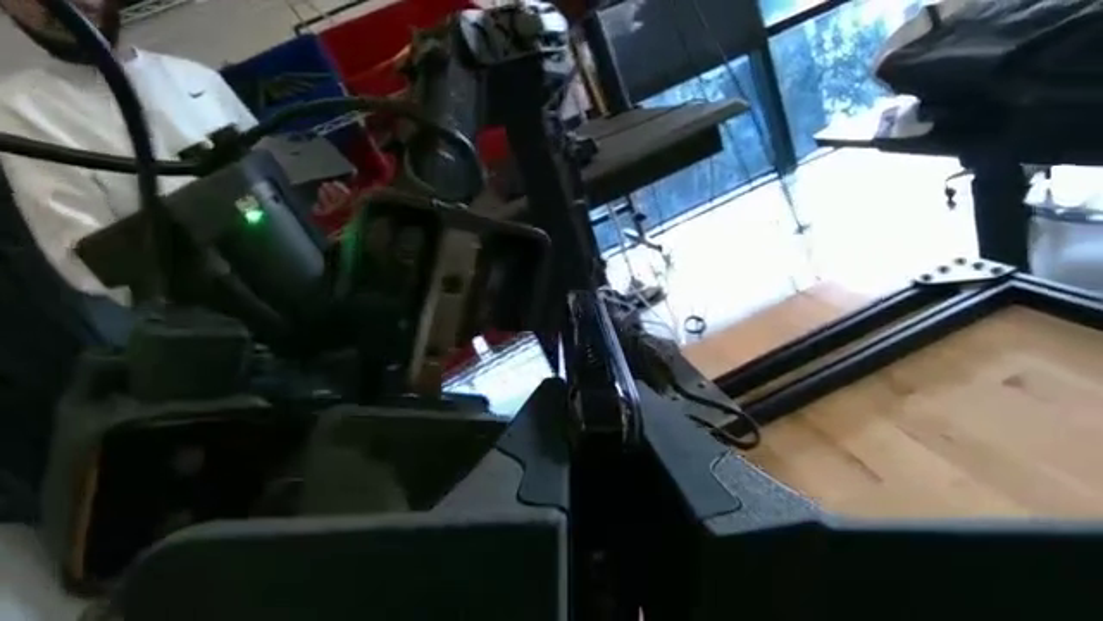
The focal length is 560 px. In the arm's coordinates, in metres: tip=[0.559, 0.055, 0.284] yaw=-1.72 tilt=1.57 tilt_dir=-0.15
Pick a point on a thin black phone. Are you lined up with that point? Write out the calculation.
Thin black phone: at (593, 345)
Spot straight below the gripper: (608, 406)
Offset right in the image ≈ 0.004 m
Offset up in the image ≈ -0.014 m (measured parallel to the ground, though from here the point appears above the landing spot)
Image right, in the arm's axes = (cos(yaw), sin(yaw)) = (cos(-1.72), sin(-1.72)) = (-0.149, -0.989)
Image up, in the arm's axes = (-sin(yaw), cos(yaw)) = (0.989, -0.149)
Move = offset right × image right + offset up × image up = 0.004 × (-0.149, -0.989) + (-0.014) × (0.989, -0.149) = (-0.014, -0.002) m
Goal = tip + move = (0.559, 0.055) + (-0.014, -0.002) = (0.545, 0.053) m
Length of the move = √((-0.014)² + (-0.002)²) = 0.014 m
Lined up (within 0.02 m)? 0.014 < 0.02, so yes
